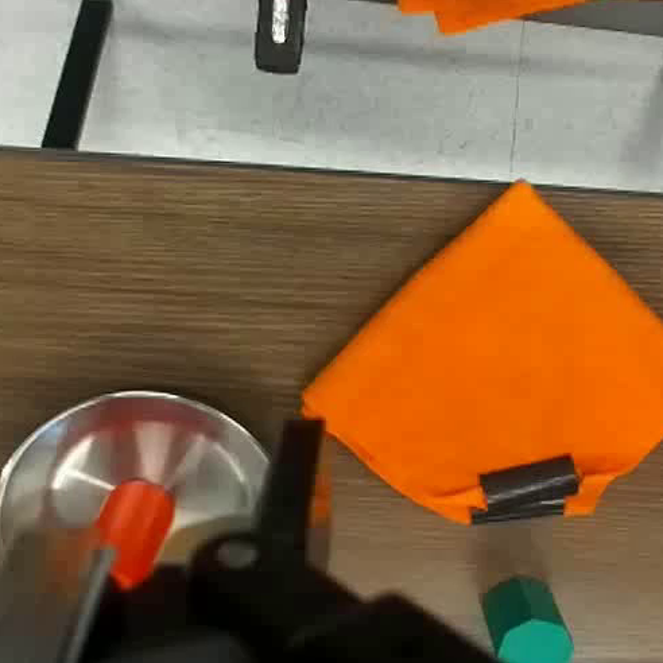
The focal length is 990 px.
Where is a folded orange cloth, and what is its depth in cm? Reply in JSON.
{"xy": [511, 345], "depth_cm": 45.9}
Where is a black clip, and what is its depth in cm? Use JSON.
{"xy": [528, 483], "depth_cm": 47.4}
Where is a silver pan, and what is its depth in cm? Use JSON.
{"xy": [136, 444], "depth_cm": 47.4}
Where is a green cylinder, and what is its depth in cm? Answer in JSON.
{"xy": [528, 629], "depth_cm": 49.2}
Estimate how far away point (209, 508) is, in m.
0.490
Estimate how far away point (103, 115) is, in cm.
105.7
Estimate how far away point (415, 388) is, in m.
0.464
